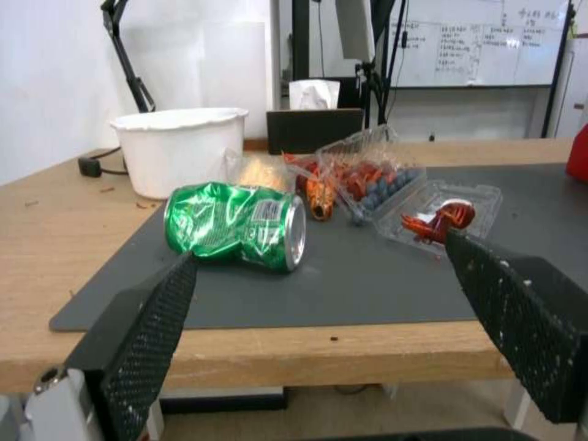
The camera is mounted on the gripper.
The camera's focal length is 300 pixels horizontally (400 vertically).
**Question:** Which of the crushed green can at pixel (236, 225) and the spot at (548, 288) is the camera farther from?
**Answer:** The crushed green can at pixel (236, 225), by depth.

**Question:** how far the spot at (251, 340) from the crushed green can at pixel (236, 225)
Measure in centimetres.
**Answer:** The distance is about 10.3 cm.

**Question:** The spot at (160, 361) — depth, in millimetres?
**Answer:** 89 mm or so.

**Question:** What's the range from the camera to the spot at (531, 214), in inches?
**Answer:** Looks like 15.6 in.

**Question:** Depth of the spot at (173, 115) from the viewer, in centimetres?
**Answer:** Somewhere near 60.4 cm.

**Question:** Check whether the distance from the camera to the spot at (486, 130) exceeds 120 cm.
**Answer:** yes

